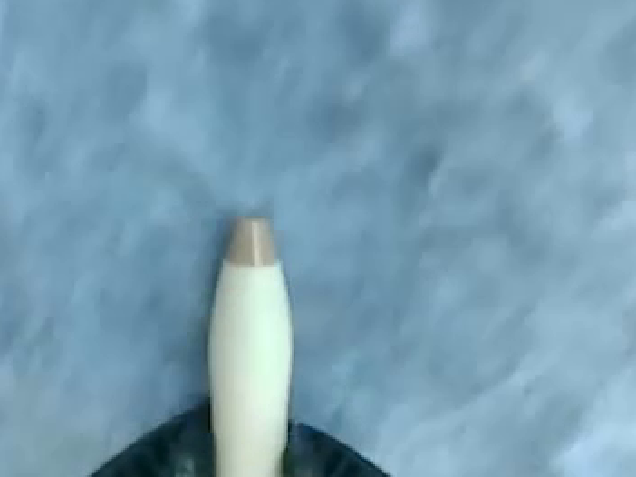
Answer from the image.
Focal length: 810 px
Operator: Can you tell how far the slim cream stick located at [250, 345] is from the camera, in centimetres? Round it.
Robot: 11 centimetres
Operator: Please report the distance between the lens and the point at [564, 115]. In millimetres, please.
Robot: 117 millimetres
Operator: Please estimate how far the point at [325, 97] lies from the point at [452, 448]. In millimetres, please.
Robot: 60 millimetres
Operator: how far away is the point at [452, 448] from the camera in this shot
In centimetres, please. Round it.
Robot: 13 centimetres
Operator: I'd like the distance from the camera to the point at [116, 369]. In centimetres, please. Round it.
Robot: 12 centimetres
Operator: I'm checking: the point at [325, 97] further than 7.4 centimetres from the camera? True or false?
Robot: true
